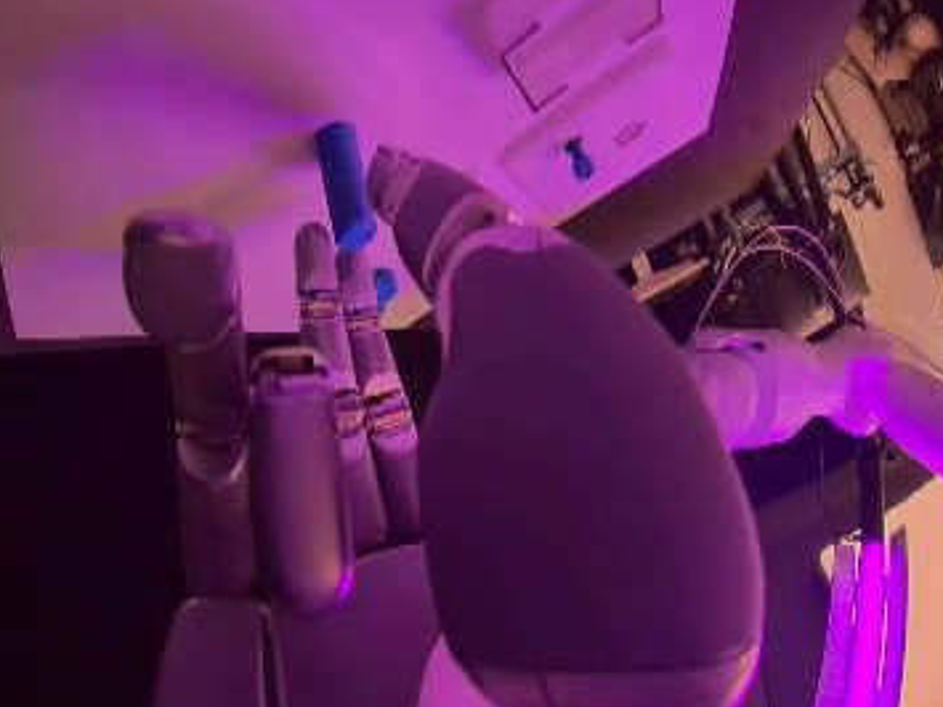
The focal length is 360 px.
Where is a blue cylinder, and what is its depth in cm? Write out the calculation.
Pixel: (354, 224)
Endpoints: (333, 123), (358, 248)
Size in pixels = √((358 - 333)² + (248 - 123)²) = 127 px
True size ≈ 4.2 cm
Depth = focal length × true size / size in pixels = 360 × 4.2 / 127 = 11.9 cm
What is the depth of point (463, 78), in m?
0.143
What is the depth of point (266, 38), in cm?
8.9
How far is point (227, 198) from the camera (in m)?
0.135
